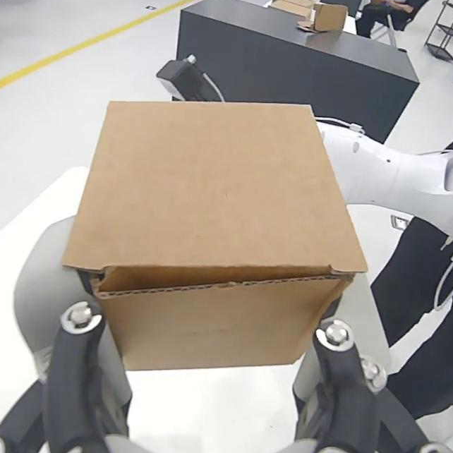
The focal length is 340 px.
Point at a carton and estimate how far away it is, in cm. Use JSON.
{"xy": [213, 240], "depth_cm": 9.1}
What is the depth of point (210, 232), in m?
0.093
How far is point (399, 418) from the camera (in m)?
0.082
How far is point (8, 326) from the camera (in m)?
0.497
